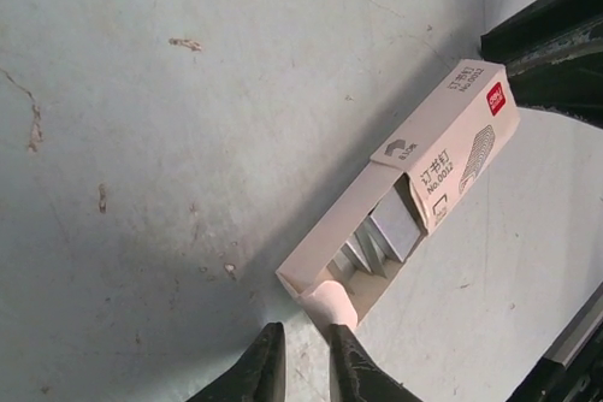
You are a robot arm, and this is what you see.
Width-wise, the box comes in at 3.0 cm.
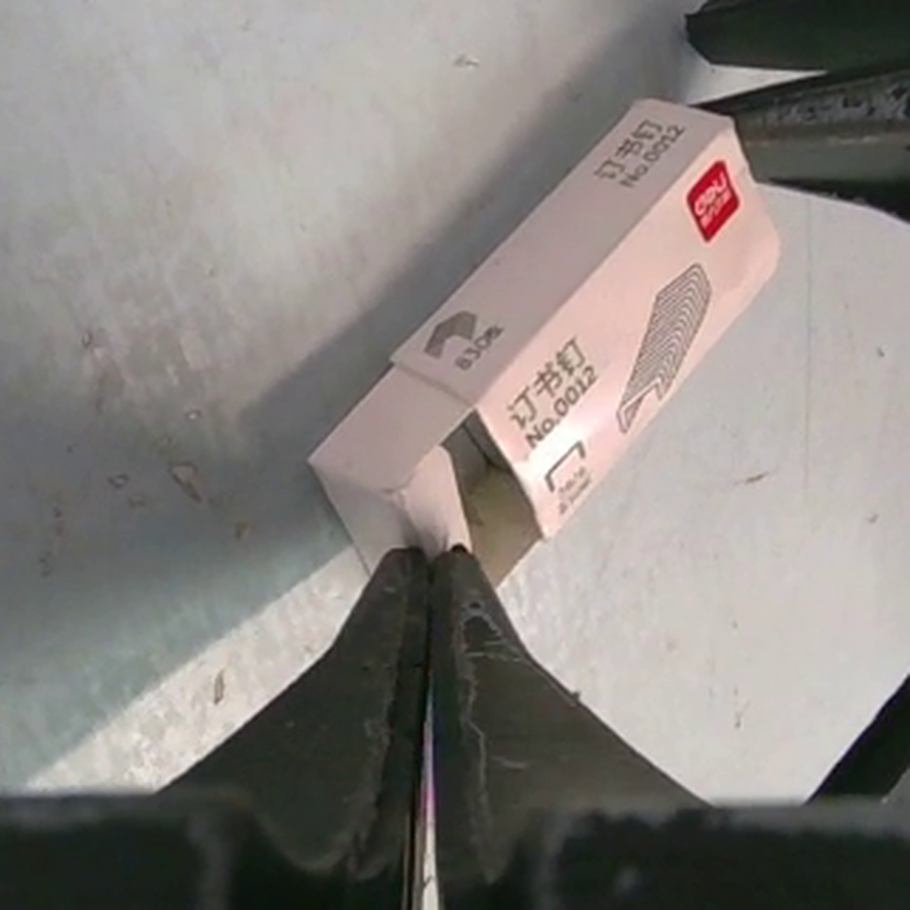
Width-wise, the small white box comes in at 3.0 cm.
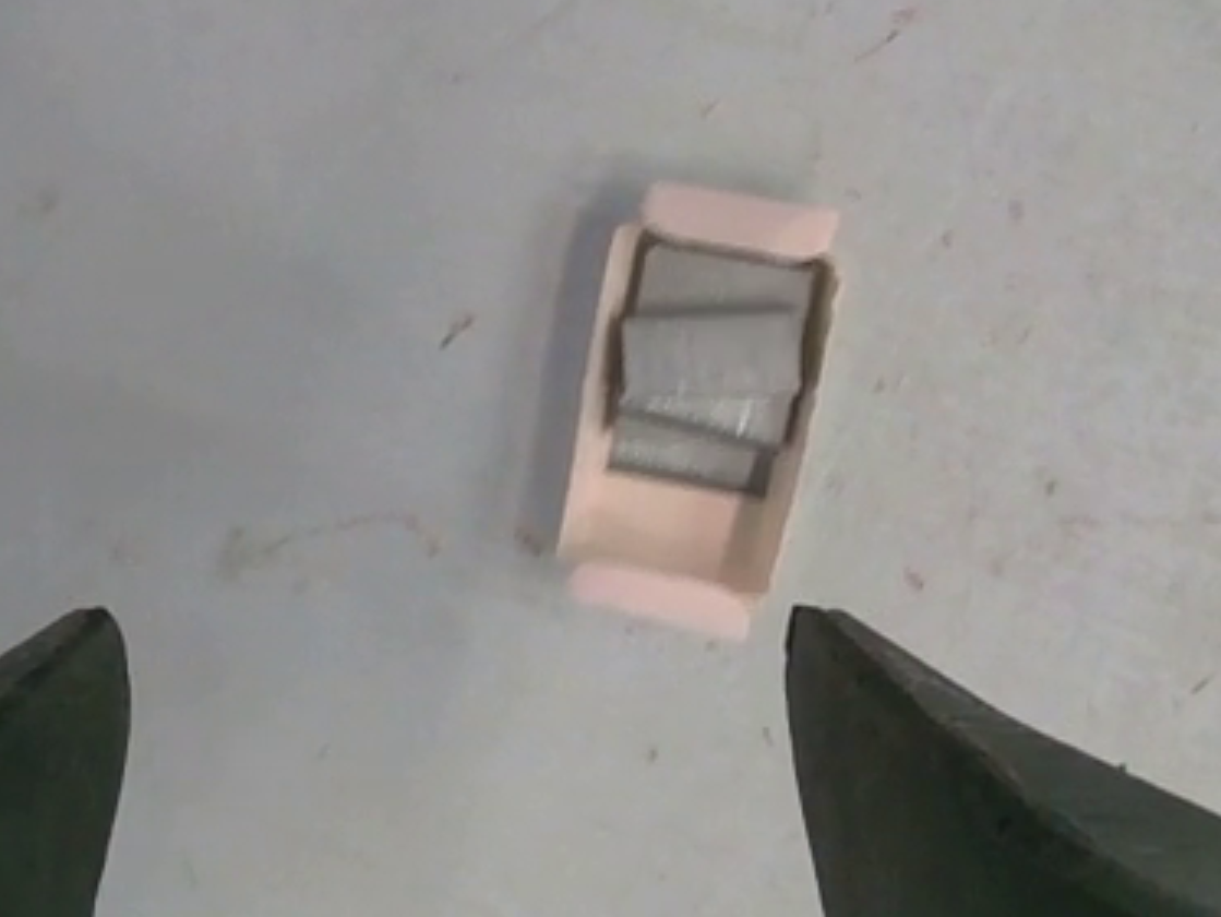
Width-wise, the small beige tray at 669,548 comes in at 3.6 cm.
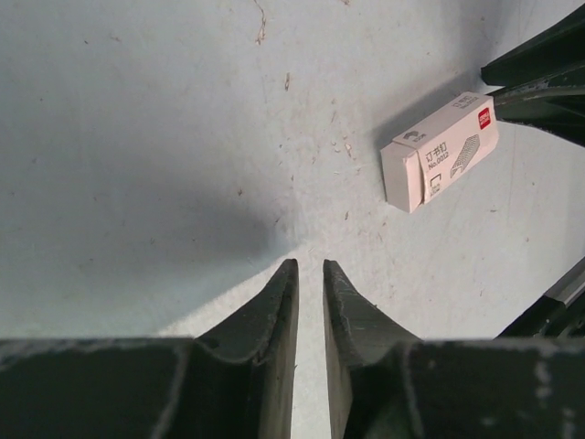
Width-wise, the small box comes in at 3.2 cm.
